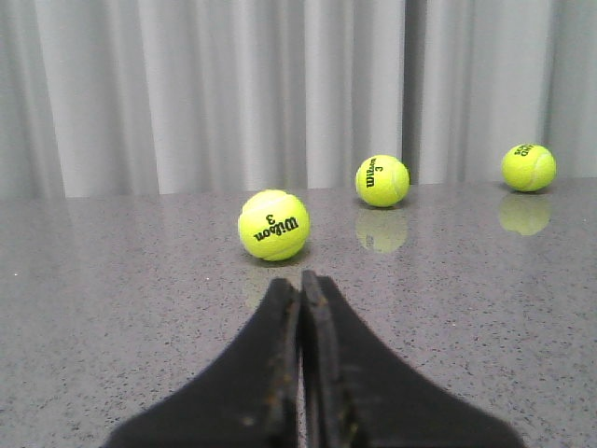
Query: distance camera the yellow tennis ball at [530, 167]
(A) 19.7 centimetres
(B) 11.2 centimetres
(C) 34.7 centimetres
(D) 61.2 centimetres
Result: (D)
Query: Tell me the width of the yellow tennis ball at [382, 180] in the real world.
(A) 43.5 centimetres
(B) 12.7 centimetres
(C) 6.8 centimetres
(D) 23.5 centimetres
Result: (C)
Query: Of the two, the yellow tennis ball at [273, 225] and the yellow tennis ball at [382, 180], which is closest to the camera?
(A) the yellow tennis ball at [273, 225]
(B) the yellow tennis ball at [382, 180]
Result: (A)
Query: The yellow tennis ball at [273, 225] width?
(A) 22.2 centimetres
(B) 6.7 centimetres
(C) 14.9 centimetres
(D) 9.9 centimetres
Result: (B)
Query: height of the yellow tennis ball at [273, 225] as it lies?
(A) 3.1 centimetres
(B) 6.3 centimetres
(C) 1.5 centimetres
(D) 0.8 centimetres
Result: (B)
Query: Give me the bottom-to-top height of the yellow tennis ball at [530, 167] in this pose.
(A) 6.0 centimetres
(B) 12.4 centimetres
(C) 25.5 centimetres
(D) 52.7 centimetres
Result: (A)
